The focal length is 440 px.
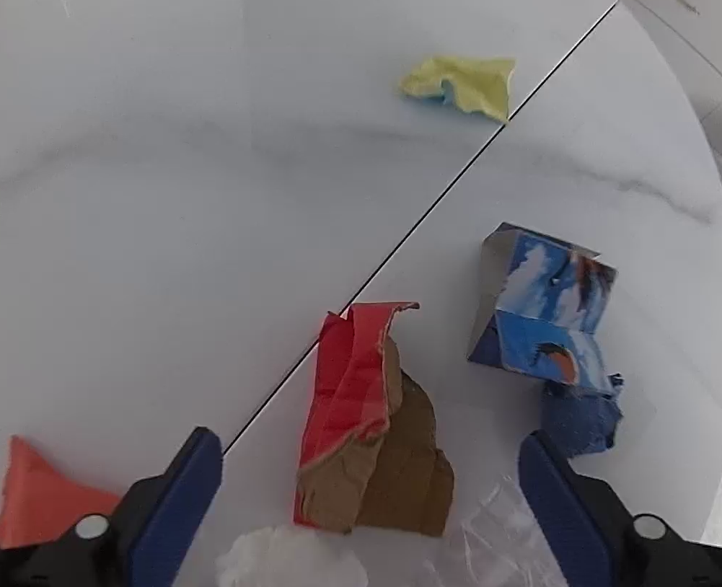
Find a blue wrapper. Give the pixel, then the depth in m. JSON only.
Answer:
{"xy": [583, 420], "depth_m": 0.144}

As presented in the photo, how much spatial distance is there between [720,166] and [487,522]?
6.804 feet

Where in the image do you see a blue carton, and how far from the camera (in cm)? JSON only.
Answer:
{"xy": [550, 311], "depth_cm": 16.1}

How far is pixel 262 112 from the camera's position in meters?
0.213

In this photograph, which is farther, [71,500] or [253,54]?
[253,54]

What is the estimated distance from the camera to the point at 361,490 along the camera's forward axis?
138 millimetres

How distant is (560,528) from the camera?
0.259ft

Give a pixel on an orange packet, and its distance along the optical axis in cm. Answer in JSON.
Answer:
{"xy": [45, 499], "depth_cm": 12.2}

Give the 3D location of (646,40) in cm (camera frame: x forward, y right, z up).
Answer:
(32.1, 28.0, 25.9)

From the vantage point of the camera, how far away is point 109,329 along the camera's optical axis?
0.165 meters

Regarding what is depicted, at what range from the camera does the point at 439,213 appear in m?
0.205

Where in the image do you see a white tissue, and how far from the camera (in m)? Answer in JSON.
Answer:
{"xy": [298, 578], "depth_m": 0.112}

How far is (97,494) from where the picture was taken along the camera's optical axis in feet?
0.428

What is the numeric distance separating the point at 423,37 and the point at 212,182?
16.9 cm

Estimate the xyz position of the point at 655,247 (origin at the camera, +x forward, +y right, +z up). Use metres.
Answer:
(0.224, 0.176, 0.031)

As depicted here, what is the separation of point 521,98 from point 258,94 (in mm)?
157

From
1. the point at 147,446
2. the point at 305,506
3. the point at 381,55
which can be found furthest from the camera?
the point at 381,55

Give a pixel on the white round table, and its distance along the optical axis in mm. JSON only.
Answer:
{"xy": [161, 182], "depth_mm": 192}

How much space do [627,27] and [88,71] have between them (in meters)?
0.460

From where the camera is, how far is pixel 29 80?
0.206 m

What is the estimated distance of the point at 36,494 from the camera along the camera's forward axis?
0.122 metres

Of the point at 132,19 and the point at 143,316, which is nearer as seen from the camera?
the point at 143,316
